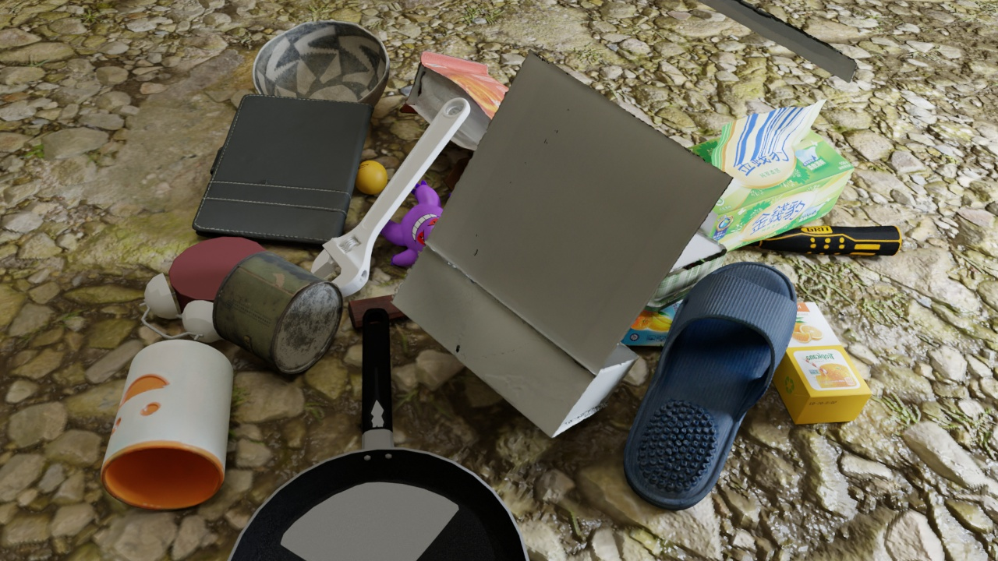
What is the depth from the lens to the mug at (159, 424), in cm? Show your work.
Edges: (167, 339), (167, 510)
Physical size across the line of sight ≈ 13.2 cm
Size in pixels = 510 − 339 = 171 px
Focal length ≈ 720 px
Distance = focal length × physical size ÷ size in pixels = 720 × 13.2 ÷ 171 = 55.6 cm
